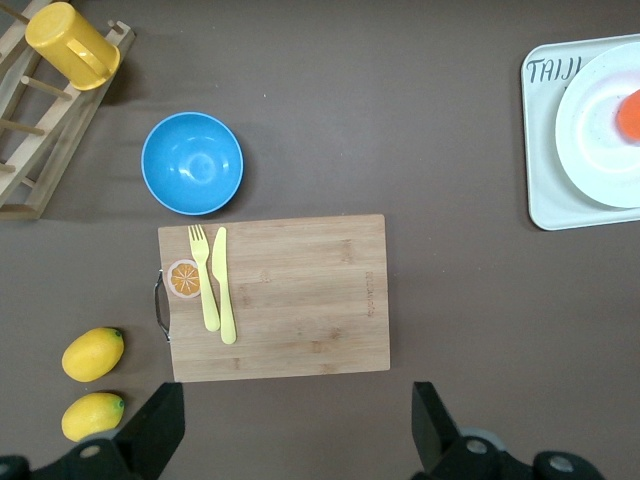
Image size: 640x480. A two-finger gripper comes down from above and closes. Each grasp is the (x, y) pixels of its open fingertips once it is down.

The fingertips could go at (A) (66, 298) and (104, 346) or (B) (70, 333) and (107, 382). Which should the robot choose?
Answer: B

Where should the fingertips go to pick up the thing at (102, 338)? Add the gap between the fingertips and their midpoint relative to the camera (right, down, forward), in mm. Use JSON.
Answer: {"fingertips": [[80, 328], [115, 375]], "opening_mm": 85, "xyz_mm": [-329, 158, 562]}

